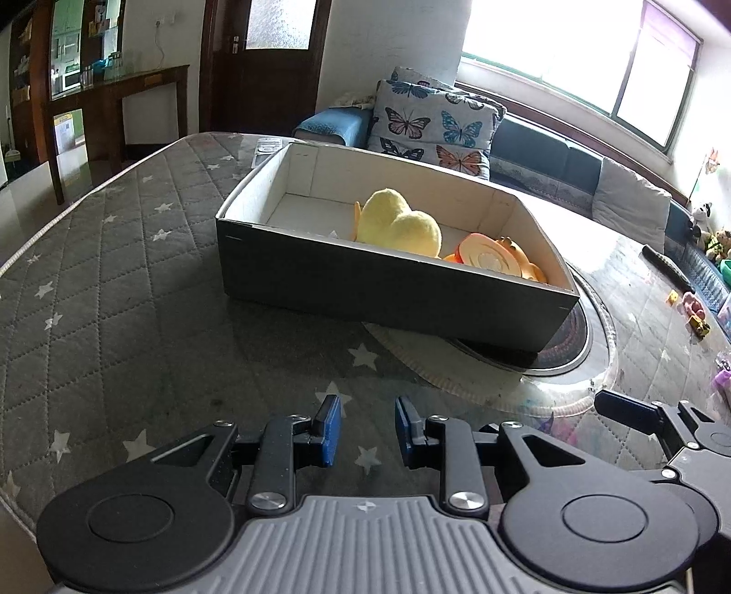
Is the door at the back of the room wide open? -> No, the door at the back is closed.
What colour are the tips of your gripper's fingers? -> Blue
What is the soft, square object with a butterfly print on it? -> A cushion
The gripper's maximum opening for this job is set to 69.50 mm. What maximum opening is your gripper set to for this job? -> 69.50 mm
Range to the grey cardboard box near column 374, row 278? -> roughly 23.0 centimeters
